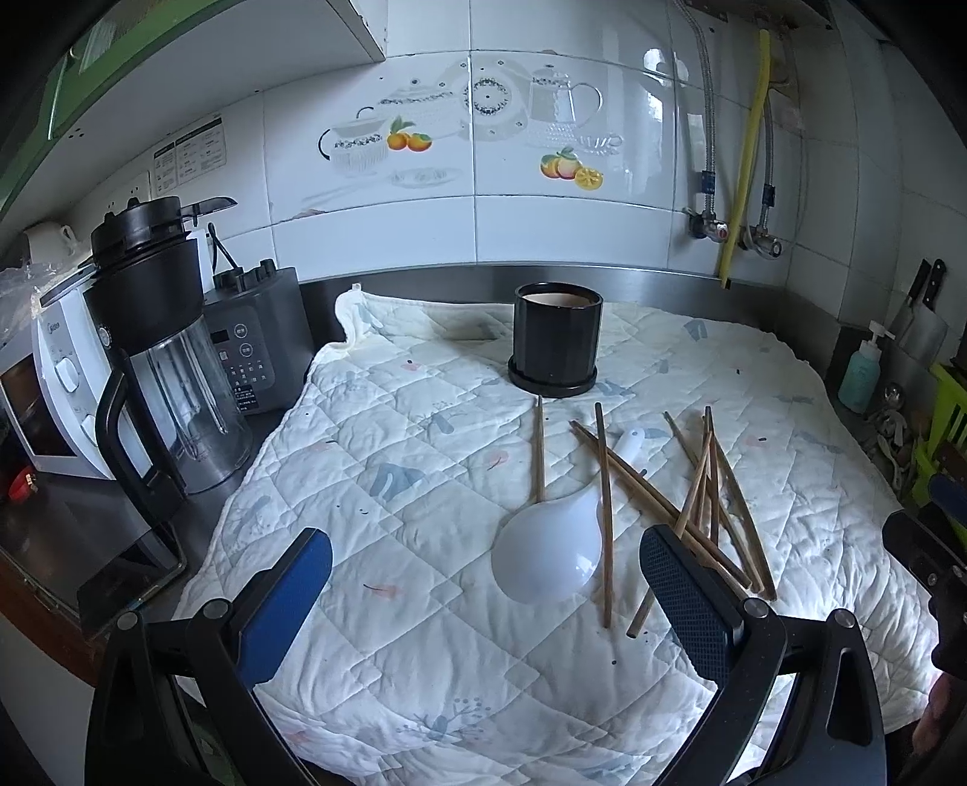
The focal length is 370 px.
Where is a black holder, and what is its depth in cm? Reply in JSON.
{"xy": [555, 317], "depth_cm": 37.4}
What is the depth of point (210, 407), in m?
0.308
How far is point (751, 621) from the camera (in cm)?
5.6
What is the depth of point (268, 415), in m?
0.412
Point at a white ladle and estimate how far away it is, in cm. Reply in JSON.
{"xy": [545, 552], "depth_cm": 24.8}
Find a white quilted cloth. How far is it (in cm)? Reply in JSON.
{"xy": [414, 675], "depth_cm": 18.0}
